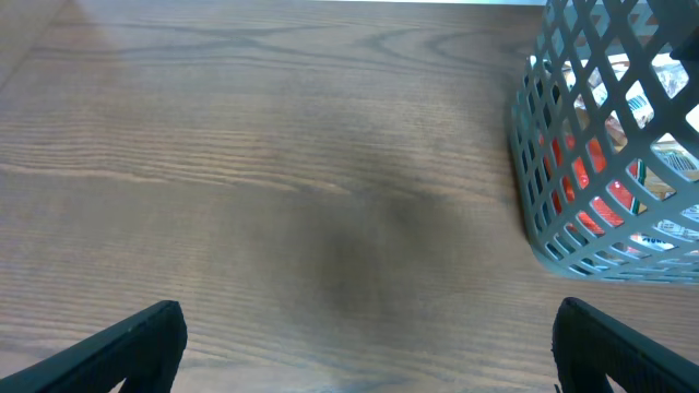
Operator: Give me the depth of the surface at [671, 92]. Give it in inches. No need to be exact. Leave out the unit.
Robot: 7
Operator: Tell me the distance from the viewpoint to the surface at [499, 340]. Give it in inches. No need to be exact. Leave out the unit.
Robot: 13
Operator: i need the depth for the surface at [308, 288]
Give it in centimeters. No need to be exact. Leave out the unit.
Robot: 36
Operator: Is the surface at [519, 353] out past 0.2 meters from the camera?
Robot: Yep.
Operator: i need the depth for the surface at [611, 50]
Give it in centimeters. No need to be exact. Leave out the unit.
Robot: 21
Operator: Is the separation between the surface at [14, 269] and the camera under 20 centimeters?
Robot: Nope.
